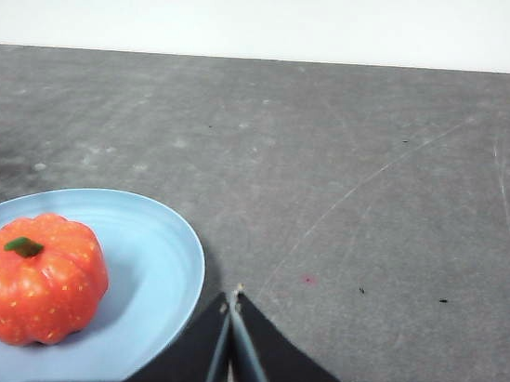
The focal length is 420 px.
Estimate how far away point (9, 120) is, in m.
0.52
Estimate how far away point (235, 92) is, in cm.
60.1
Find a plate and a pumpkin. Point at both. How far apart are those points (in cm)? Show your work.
Plate: at (153, 264), depth ~ 30.7 cm
Pumpkin: at (32, 278), depth ~ 22.5 cm
Gap in the image plane ~ 4.9 cm
Depth gap = 30.7 - 22.5 = 8.2 cm
Distance = sqrt(gap in the image plane**2 + depth gap**2) = sqrt(4.9**2 + 8.2**2) = 9.6 cm
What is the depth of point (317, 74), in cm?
66.3
